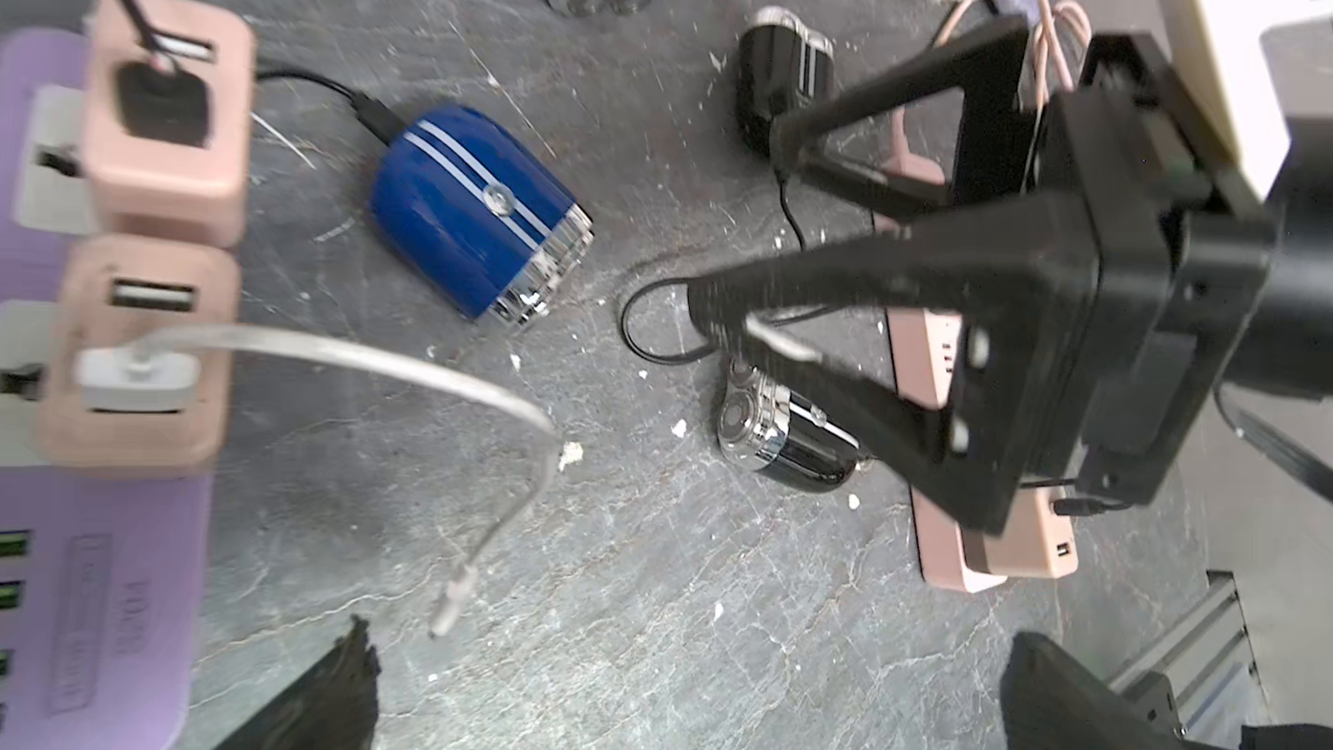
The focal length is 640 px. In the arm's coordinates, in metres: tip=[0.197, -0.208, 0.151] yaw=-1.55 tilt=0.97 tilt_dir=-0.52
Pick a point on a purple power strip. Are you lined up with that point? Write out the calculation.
Purple power strip: pixel (26, 564)
Going straight down, the gripper lands at: (426, 611)
Error right in the picture ≈ -0.091 m
Error up in the picture ≈ 0.016 m
Picture right, in the arm's axes = (cos(yaw), sin(yaw)) = (cos(-1.55), sin(-1.55)) = (0.021, -1.000)
Picture up, in the arm's axes = (-sin(yaw), cos(yaw)) = (1.000, 0.021)
Move = error right · picture right + error up · picture up = -0.091 · (0.021, -1.000) + 0.016 · (1.000, 0.021) = (0.014, 0.091) m
Goal = tip + move = (0.197, -0.208) + (0.014, 0.091) = (0.211, -0.117) m
Length of the move = √(0.014² + 0.091²) = 0.092 m
Lined up (within 0.02 m)? 0.092 ≥ 0.02, so no
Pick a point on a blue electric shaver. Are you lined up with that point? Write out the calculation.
Blue electric shaver: pixel (477, 208)
Going straight down, the gripper lands at: (426, 611)
Error right in the picture ≈ -0.007 m (measured parallel to the ground, though from here the point appears right of the landing spot)
Error up in the picture ≈ 0.116 m
Picture right, in the arm's axes = (cos(yaw), sin(yaw)) = (cos(-1.55), sin(-1.55)) = (0.021, -1.000)
Picture up, in the arm's axes = (-sin(yaw), cos(yaw)) = (1.000, 0.021)
Move = error right · picture right + error up · picture up = -0.007 · (0.021, -1.000) + 0.116 · (1.000, 0.021) = (0.116, 0.009) m
Goal = tip + move = (0.197, -0.208) + (0.116, 0.009) = (0.313, -0.199) m
Length of the move = √(0.116² + 0.009²) = 0.116 m
Lined up (within 0.02 m)? 0.116 ≥ 0.02, so no
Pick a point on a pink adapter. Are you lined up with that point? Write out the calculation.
Pink adapter: pixel (165, 113)
Going straight down, the gripper lands at: (426, 611)
Error right in the picture ≈ -0.080 m
Error up in the picture ≈ 0.089 m
Picture right, in the arm's axes = (cos(yaw), sin(yaw)) = (cos(-1.55), sin(-1.55)) = (0.021, -1.000)
Picture up, in the arm's axes = (-sin(yaw), cos(yaw)) = (1.000, 0.021)
Move = error right · picture right + error up · picture up = -0.080 · (0.021, -1.000) + 0.089 · (1.000, 0.021) = (0.087, 0.082) m
Goal = tip + move = (0.197, -0.208) + (0.087, 0.082) = (0.284, -0.126) m
Length of the move = √(0.087² + 0.082²) = 0.120 m
Lined up (within 0.02 m)? 0.120 ≥ 0.02, so no
